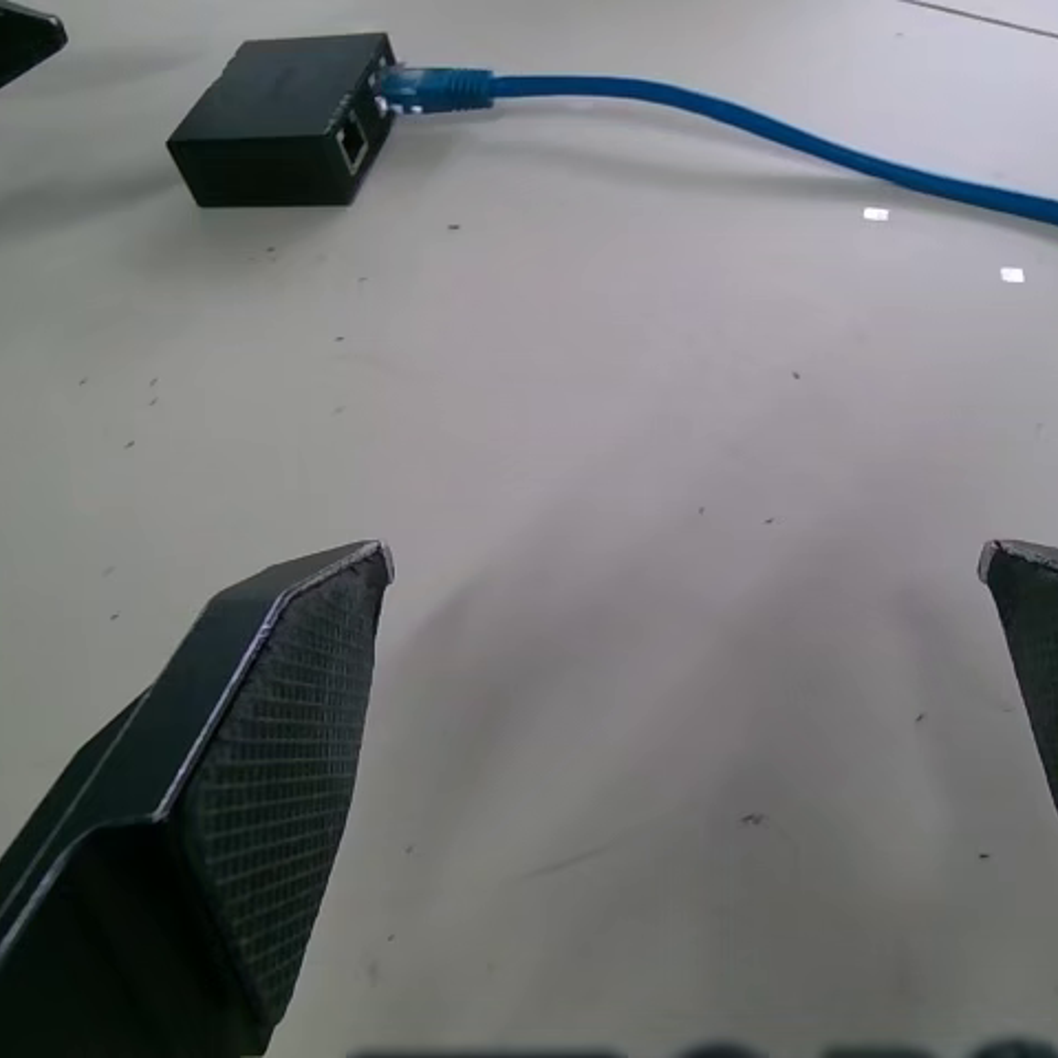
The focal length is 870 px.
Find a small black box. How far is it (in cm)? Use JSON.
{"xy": [287, 131], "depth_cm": 21.0}
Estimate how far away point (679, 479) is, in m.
0.153
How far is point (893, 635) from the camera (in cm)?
12.6
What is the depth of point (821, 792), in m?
0.115
